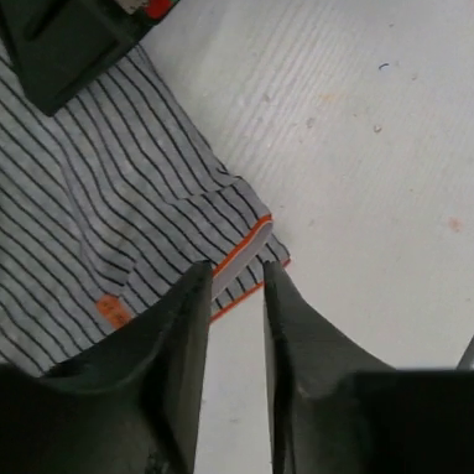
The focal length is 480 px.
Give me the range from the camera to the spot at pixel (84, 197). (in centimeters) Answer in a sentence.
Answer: The estimated depth of the spot at pixel (84, 197) from the camera is 21.0 cm.
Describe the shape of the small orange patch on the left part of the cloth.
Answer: The small orange patch is roughly rectangular.
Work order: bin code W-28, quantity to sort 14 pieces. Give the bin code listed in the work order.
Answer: The bin code is W-28.
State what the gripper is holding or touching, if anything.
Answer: The gripper doesn't appear to be holding anything; its fingers are open near the edge of the cloth.
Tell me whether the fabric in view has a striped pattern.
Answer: Yes, the fabric is covered in dark stripes.
